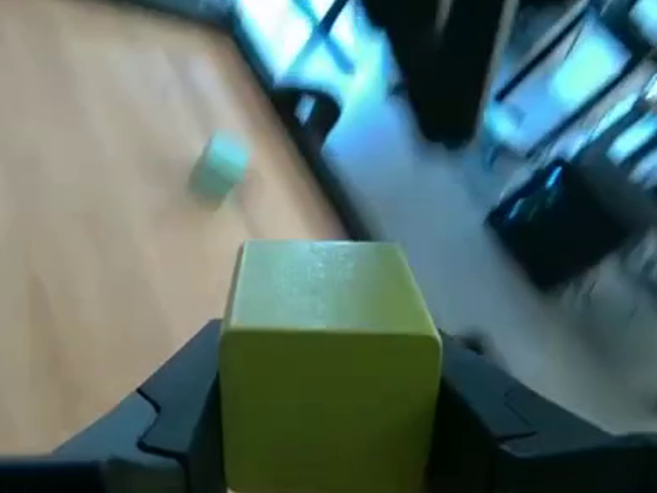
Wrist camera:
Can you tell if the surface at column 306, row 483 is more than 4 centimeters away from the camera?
yes
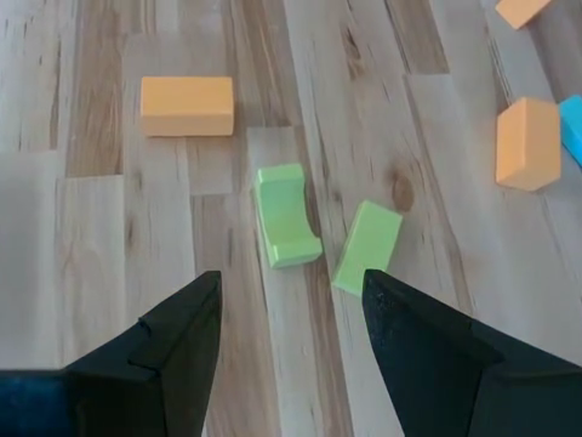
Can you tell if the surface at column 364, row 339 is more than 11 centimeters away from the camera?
yes
